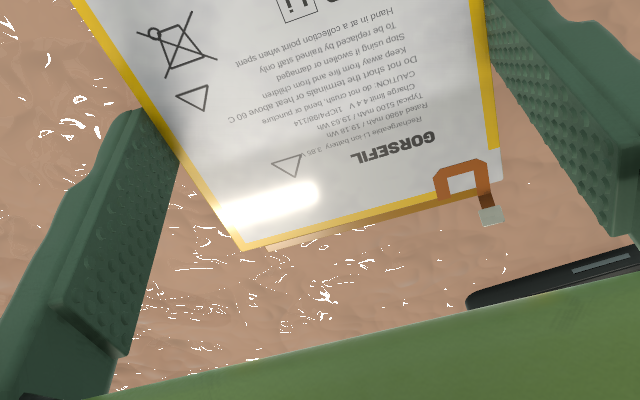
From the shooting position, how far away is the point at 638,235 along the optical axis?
0.08 m

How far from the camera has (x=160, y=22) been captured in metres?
0.12

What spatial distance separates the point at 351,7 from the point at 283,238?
3.42 inches

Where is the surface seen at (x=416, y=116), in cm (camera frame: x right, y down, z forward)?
(2.9, -2.5, 14.8)

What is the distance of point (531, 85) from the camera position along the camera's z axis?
107mm

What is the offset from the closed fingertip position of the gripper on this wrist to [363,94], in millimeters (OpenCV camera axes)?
(14, 3, 0)

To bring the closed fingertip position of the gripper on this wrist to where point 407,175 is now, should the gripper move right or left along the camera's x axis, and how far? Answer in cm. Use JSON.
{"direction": "right", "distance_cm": 3.1}

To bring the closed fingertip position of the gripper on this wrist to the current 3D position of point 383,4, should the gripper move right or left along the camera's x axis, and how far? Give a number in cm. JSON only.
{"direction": "right", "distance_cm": 1.8}

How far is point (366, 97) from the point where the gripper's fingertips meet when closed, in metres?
0.02

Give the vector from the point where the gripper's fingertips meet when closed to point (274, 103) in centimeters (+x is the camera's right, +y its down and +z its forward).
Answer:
(-1.2, 0.6, 0.1)

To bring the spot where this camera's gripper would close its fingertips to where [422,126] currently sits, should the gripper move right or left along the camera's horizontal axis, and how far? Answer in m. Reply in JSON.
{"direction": "right", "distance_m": 0.033}

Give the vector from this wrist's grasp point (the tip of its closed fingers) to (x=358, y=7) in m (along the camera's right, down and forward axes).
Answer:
(0.011, -0.015, -0.017)

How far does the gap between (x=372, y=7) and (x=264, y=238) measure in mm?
90

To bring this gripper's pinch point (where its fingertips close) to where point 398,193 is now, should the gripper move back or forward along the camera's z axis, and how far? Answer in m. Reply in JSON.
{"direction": "forward", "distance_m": 0.026}

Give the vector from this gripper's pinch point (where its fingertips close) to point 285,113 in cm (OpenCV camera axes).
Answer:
(-0.9, 0.8, 0.3)

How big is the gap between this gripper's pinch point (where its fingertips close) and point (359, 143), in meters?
0.02

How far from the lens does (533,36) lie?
0.10m

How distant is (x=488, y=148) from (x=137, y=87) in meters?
0.11

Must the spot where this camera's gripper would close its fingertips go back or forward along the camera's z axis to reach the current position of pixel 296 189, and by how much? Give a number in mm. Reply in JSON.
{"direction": "forward", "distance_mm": 23}

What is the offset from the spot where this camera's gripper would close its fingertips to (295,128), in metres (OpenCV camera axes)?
(-0.006, 0.012, 0.007)
